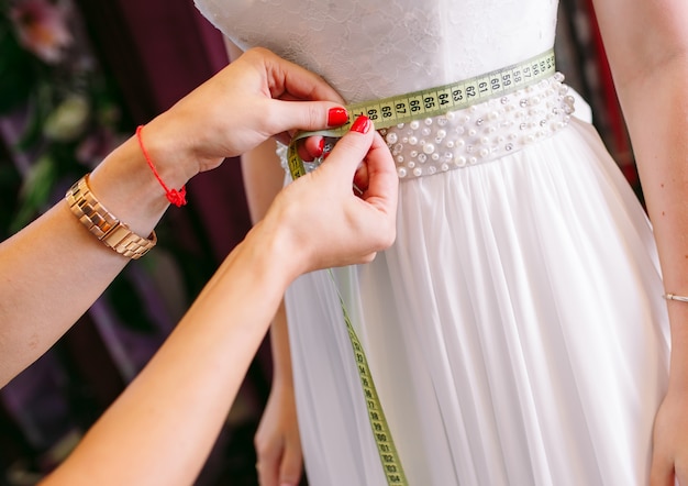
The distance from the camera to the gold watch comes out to 26in.
